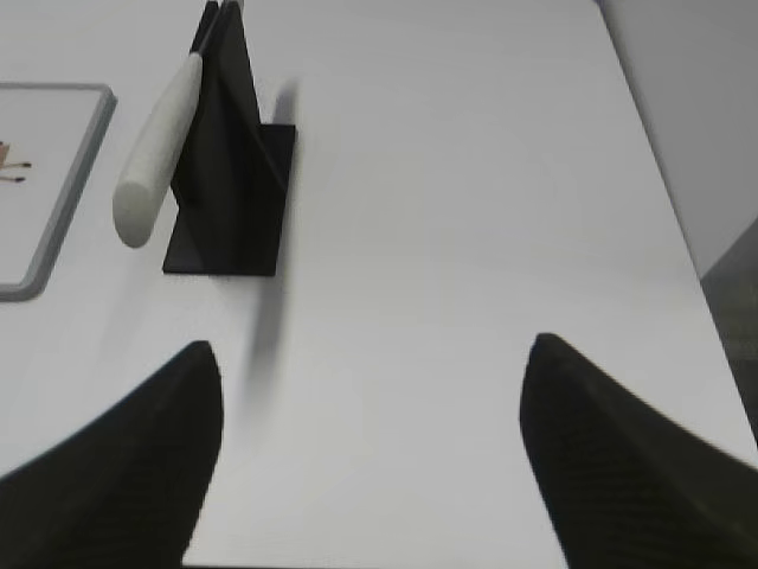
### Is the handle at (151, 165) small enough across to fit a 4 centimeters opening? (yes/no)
yes

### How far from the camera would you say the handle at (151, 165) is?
27.5 centimeters

